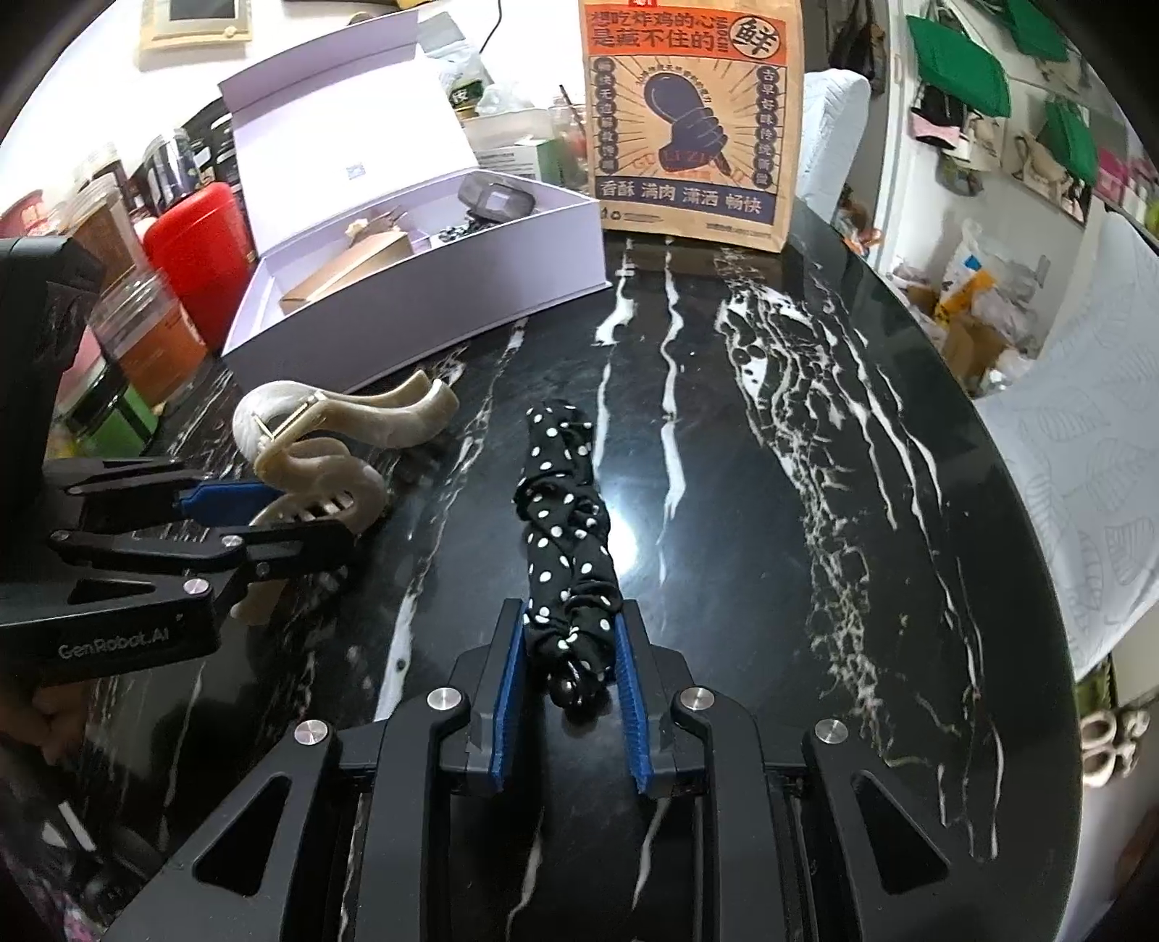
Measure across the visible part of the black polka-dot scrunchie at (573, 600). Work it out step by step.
True size ≈ 2.3 cm
Opposite edges: (527, 555), (607, 549)
Size in the image = sqrt((607 - 527)^2 + (555 - 549)^2) = 80 px
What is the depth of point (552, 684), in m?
0.106
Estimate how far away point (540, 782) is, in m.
0.103
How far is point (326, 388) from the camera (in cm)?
21.0
